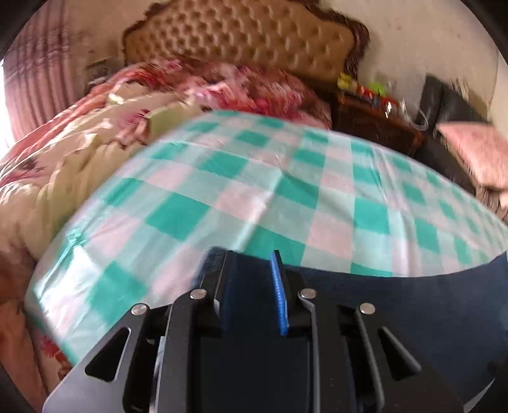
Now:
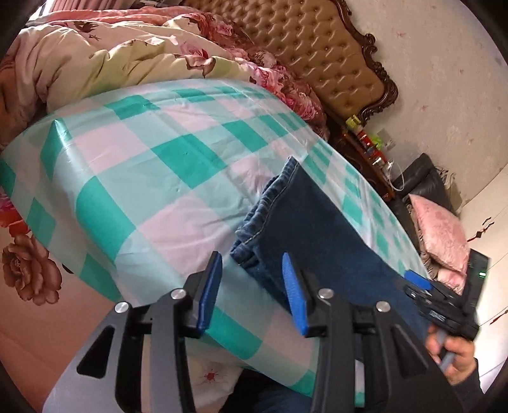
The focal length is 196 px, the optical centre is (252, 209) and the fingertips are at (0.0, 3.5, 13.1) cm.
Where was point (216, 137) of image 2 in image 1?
[137, 249]
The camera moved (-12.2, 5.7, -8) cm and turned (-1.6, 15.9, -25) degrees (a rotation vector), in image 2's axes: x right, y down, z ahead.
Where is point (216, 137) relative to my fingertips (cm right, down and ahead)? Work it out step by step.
Same point in image 1: (137, 249)
Lens distortion: too large to triangulate
Depth ≈ 21.5 cm
Right of the camera ≈ -4.2 cm
Down from the camera ≈ -8.4 cm
From the fingertips = (right, down, depth) − fingertips = (-4.2, -8.4, 21.5) − (0.0, 3.5, 13.1) = (-4.2, -11.9, 8.4) cm
Would the fingertips close on that exact spot? no
